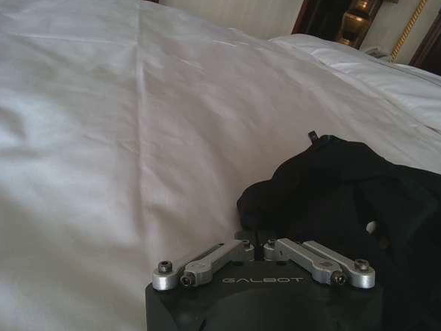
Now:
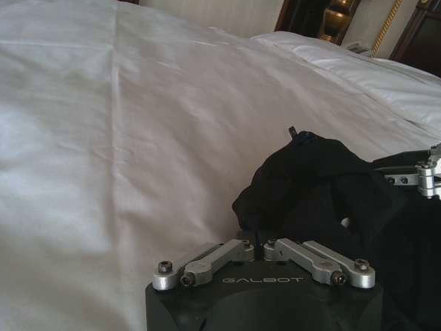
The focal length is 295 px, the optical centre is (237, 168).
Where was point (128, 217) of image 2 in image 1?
[155, 211]
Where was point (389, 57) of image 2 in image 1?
[409, 62]
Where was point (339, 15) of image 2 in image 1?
[359, 19]
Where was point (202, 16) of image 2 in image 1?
[220, 18]
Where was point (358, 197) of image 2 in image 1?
[388, 201]
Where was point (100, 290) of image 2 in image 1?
[129, 282]
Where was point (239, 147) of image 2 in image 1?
[262, 146]
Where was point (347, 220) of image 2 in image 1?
[372, 224]
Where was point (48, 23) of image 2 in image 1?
[74, 19]
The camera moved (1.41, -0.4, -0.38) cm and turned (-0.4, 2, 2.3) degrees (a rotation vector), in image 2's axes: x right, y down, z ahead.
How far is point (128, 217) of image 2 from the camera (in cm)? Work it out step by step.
In image 1: (155, 211)
Lens distortion: small
With the camera's turn undone = (155, 211) rotated by (0.4, -2, -2.3) degrees = (146, 213)
Parallax in x = 146 − 128 = 18 px
Pixels from centre = 146 − 237 = -91 px
Depth = (focal length × move right − pixels from centre × move ahead) ÷ parallax = (295 × 1.41 − (-91) × (-0.38)) ÷ 18 = (415.95 − 34.58) ÷ 18 = 381.37 ÷ 18 = 21.2 cm
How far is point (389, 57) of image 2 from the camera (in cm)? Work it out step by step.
In image 1: (409, 62)
Lens distortion: small
With the camera's turn undone = (409, 62) rotated by (0.4, -2, -2.3) degrees = (392, 55)
Parallax in x = 392 − 389 = 3 px, too small to triangulate
Estimated depth ≈ 200.0 cm
